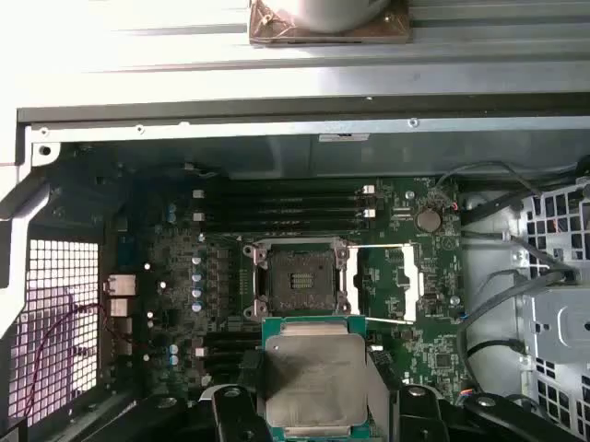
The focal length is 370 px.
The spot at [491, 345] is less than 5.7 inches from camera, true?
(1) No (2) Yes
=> 1
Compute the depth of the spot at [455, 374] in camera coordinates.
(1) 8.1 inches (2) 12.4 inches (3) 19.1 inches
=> 2
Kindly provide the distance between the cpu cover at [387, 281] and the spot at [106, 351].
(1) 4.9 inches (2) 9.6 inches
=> 2
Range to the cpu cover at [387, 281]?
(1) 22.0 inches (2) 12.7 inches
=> 2
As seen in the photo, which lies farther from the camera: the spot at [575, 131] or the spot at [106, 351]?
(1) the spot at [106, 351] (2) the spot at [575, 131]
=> 1
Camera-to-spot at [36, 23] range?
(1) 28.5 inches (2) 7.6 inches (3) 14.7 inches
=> 3
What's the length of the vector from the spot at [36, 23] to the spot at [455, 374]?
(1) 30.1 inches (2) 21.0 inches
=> 2
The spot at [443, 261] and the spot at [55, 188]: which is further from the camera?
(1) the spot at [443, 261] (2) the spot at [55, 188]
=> 1
